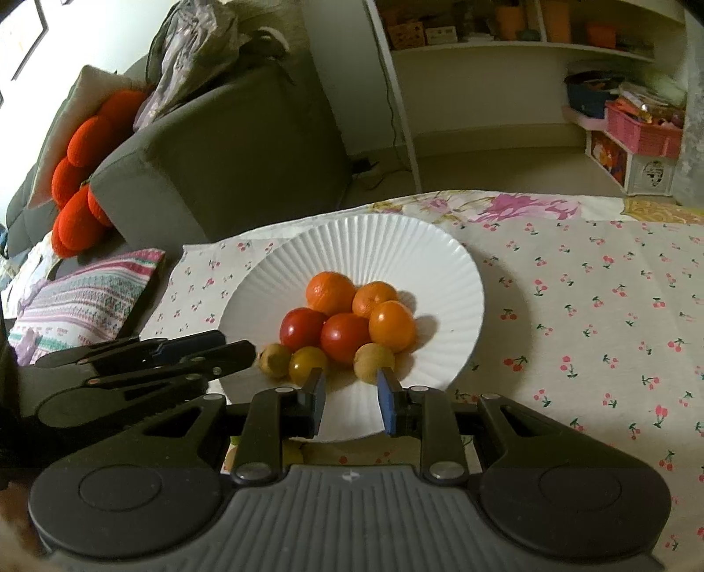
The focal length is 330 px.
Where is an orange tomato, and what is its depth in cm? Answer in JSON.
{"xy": [392, 326], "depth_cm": 21.3}
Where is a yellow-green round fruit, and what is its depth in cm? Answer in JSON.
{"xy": [372, 356], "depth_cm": 20.3}
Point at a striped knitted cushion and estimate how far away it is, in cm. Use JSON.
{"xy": [84, 308], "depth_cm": 35.0}
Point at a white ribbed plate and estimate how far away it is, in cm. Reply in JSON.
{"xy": [434, 273], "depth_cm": 25.4}
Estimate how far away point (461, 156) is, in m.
1.095
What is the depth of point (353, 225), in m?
0.308
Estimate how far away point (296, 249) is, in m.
0.313
